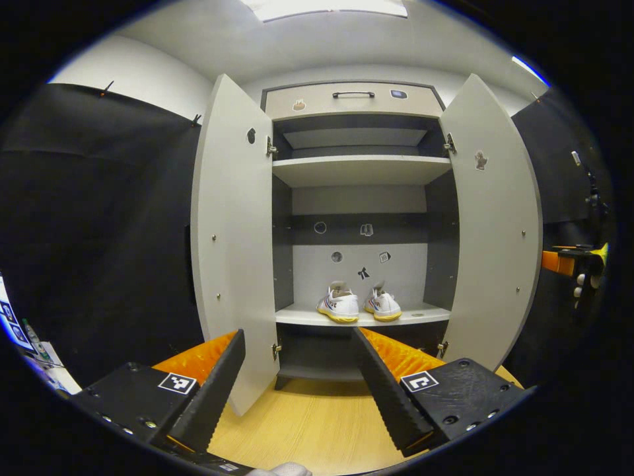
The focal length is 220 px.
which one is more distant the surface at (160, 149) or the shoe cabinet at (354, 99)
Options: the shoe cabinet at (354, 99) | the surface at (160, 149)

the surface at (160, 149)

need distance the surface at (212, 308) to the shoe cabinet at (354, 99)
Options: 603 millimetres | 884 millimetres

603 millimetres

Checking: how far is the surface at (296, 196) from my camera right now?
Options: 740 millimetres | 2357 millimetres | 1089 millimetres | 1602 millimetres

740 millimetres

